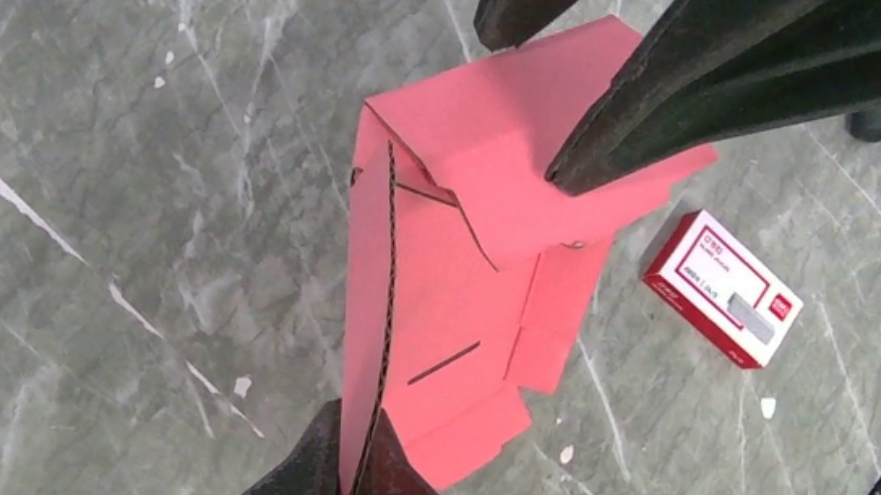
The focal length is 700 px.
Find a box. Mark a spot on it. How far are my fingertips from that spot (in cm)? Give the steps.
Where the fingertips would meet: at (358, 418), depth ≈ 14.9 cm
Box: at (706, 275), depth ≈ 30.7 cm
Forward = object depth − fingertip depth = 30.7 − 14.9 = 15.8 cm
Right of the fingertips ≈ 14.7 cm
Down from the fingertips ≈ -4.4 cm
Straight-line distance = √(forward² + right² + down²) = √(15.8² + 14.7² + (-4.4)²) = 22.0 cm
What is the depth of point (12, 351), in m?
0.257
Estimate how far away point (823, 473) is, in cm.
33.8
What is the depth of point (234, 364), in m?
0.276
